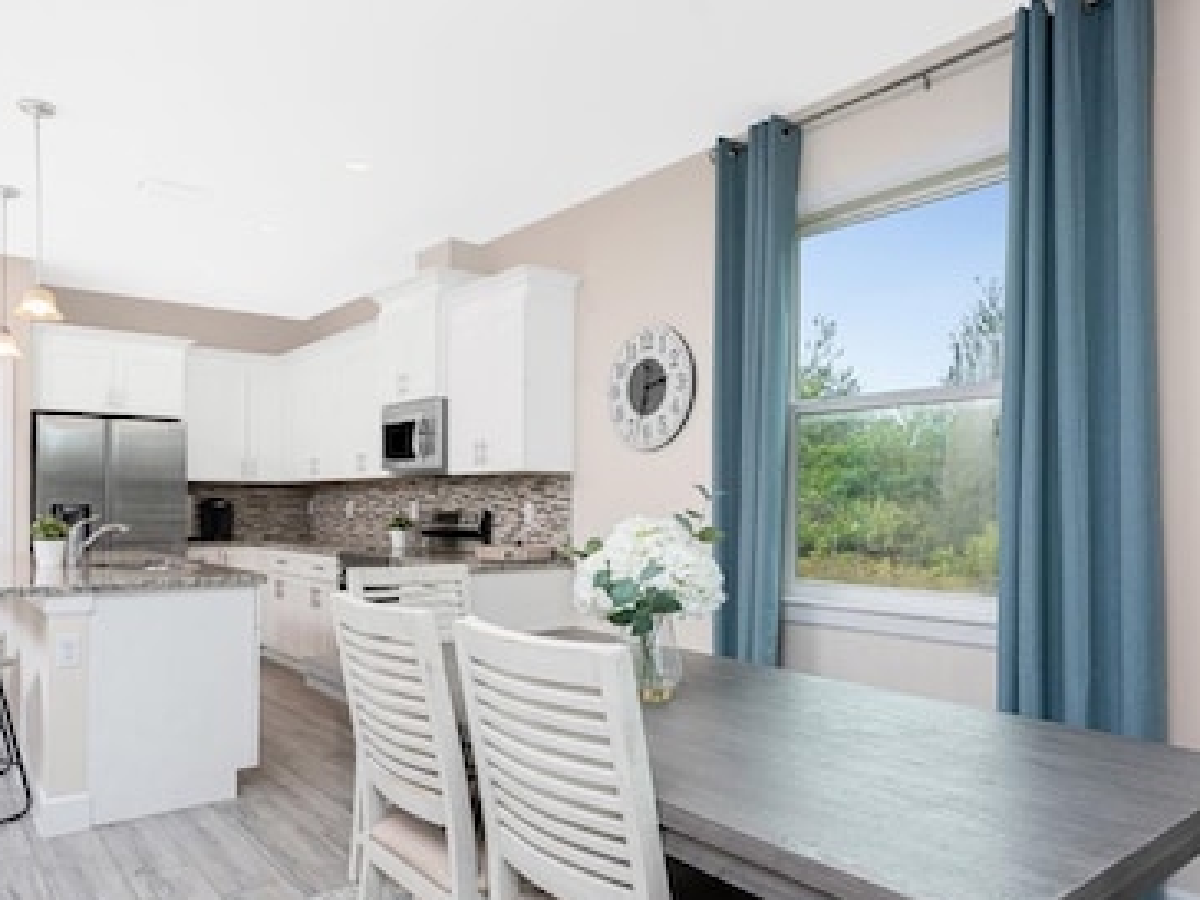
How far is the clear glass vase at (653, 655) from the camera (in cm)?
202.0
